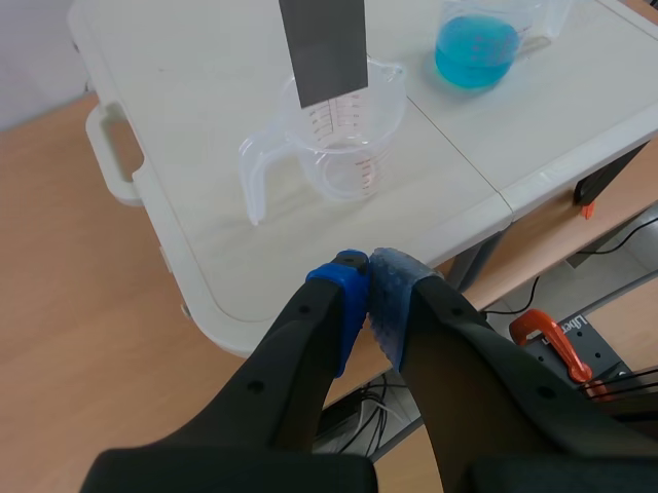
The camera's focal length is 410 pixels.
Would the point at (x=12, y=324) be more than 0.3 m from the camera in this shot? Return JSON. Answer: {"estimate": true}
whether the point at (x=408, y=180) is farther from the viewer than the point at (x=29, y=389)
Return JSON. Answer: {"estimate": false}
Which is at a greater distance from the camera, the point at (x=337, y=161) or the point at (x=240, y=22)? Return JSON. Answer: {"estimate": "point at (x=240, y=22)"}
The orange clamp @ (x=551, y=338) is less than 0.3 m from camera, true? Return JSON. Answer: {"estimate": false}
